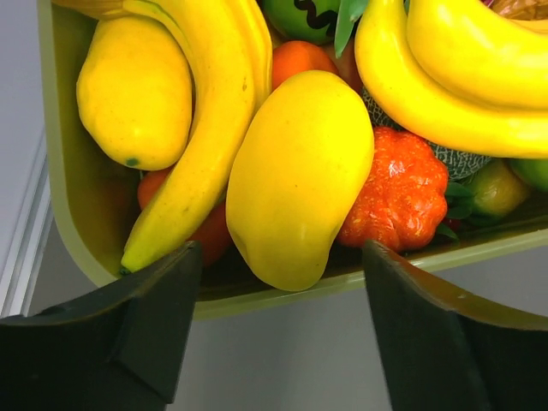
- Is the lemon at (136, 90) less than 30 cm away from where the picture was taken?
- Yes.
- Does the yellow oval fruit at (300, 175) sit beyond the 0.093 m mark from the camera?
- Yes.
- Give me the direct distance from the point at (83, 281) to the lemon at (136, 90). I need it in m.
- 0.221 m.
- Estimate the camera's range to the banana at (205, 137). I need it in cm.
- 16.9 cm.
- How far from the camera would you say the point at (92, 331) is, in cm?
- 6.6 cm.
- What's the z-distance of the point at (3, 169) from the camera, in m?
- 0.340 m.
